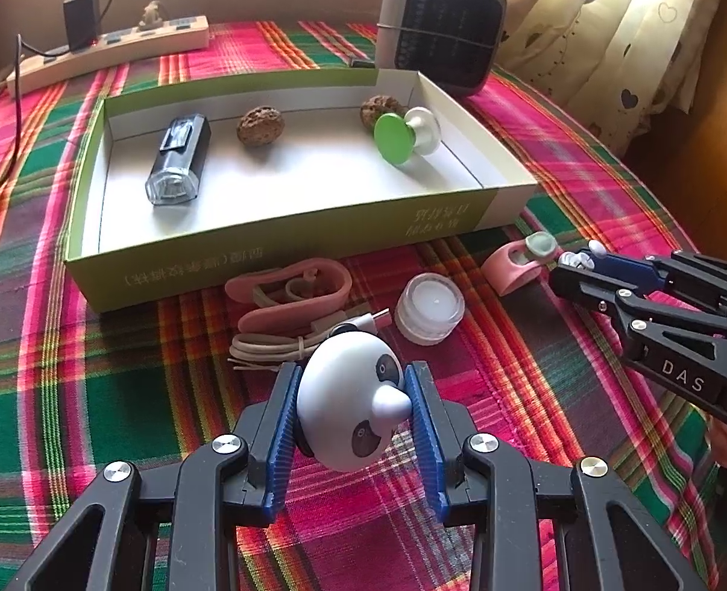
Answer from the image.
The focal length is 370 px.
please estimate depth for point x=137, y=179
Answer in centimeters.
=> 18.1cm
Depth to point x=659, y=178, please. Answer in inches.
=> 29.1in
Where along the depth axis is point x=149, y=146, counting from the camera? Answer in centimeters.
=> 20.0cm
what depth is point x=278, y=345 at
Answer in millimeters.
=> 138mm
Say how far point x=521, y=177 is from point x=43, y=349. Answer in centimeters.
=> 27.0cm
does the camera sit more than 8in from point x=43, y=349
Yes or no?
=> no
